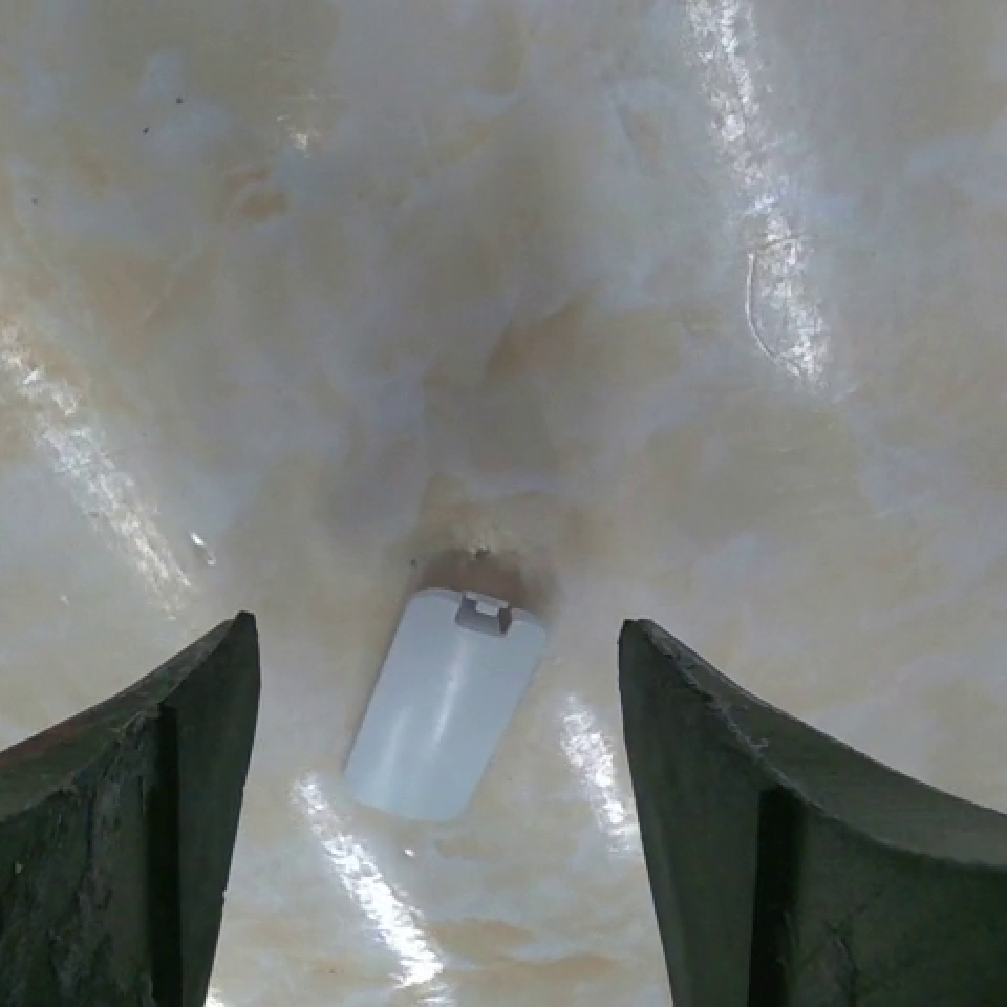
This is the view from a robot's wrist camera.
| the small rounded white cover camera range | 0.179 m |
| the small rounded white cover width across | 0.028 m |
